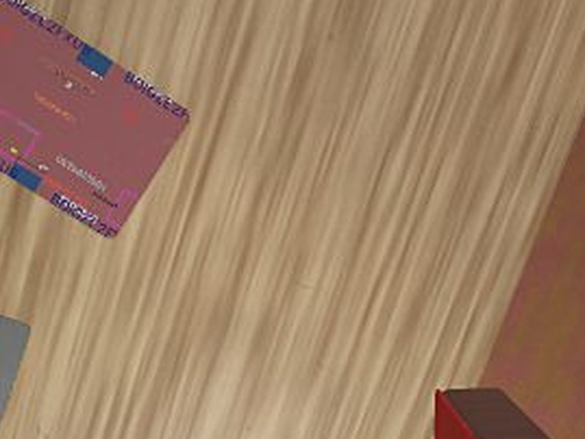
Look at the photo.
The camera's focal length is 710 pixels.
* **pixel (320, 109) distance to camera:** 0.26 metres.
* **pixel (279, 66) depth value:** 0.26 metres.
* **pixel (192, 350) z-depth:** 0.26 metres.
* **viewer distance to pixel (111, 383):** 0.26 metres.
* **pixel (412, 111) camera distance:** 0.26 metres.
